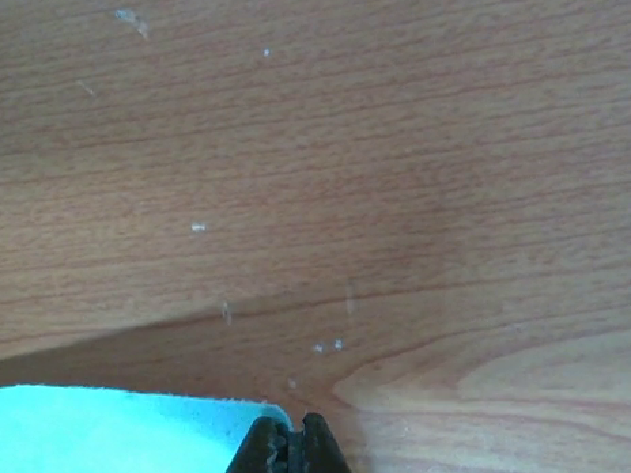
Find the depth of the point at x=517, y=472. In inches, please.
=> Approx. 5in.
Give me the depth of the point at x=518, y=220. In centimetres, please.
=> Approx. 11cm.
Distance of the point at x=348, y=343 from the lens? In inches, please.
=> Approx. 5in.
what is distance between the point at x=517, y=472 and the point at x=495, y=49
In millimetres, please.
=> Approx. 88mm.
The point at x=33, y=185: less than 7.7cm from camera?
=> Nope.
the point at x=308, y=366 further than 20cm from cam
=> Nope.
